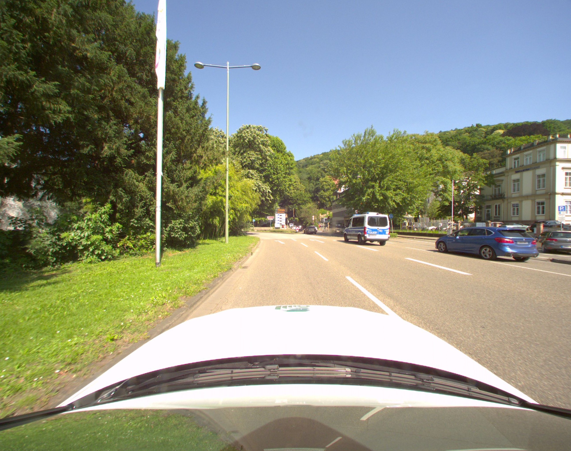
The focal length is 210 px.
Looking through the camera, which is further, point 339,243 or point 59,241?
point 339,243

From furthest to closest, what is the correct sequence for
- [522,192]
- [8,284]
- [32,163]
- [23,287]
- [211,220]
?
[522,192] → [211,220] → [32,163] → [8,284] → [23,287]

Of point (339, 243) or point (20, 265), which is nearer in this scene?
point (20, 265)

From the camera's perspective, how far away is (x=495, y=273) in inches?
257

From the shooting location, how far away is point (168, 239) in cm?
987

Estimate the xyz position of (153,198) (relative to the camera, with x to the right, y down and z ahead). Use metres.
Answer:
(-5.68, -1.06, 8.91)

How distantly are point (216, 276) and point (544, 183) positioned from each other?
5168cm

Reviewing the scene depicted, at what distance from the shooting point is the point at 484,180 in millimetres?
41368

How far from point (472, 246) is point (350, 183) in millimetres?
19436

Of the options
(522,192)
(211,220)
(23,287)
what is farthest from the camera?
(522,192)

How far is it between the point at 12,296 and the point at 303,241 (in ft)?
57.4

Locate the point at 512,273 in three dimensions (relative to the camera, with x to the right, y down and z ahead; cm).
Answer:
(698, 151, 669)

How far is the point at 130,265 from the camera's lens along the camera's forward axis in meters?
7.02

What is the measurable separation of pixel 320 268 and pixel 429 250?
30.1 ft

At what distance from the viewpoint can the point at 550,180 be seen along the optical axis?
1288 inches

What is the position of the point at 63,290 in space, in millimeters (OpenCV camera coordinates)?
(-4736, 1366, 4471)

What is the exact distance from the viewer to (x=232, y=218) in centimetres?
2080

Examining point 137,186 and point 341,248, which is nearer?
point 137,186

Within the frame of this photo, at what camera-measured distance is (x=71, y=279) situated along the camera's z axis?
538 centimetres

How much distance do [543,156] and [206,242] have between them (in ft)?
168

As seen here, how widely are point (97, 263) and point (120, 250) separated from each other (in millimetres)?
1700

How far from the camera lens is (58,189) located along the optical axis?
9671 millimetres

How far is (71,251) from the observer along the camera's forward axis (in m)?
7.74
